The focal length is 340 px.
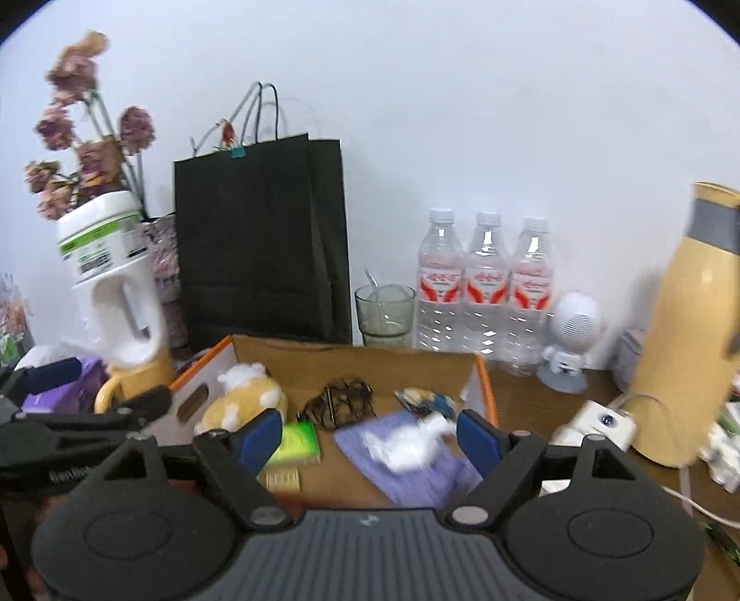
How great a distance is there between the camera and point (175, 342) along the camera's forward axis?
21.99 inches

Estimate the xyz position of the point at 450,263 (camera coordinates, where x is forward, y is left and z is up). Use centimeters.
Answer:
(43.3, -10.5, 9.1)

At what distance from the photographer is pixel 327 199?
16.53 inches

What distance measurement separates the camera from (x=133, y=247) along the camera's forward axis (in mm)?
317

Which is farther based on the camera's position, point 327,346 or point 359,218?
point 359,218

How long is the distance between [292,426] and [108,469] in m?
0.298

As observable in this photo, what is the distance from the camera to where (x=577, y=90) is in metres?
0.314

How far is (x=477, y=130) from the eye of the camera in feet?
1.265

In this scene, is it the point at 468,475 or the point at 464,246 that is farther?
the point at 464,246

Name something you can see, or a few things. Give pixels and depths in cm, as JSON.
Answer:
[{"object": "black bag", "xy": [260, 236], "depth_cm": 42.1}, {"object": "cardboard box", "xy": [352, 356], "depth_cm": 41.8}, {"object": "yellow-and-white plush toy", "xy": [241, 402], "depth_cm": 33.9}, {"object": "jug", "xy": [115, 296], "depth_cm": 33.7}, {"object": "green packet", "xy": [295, 444], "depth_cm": 32.8}, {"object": "crumpled white tissue", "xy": [406, 444], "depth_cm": 30.6}]

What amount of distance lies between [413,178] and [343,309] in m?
0.217

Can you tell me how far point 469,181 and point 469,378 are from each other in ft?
0.857

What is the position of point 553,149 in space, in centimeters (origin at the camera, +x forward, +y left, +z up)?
(36.5, -24.7, 24.7)

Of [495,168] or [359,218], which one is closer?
[495,168]

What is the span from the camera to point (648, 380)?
290 millimetres

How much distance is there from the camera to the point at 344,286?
1.686 feet

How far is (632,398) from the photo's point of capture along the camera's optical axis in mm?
316

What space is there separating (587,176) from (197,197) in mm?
551
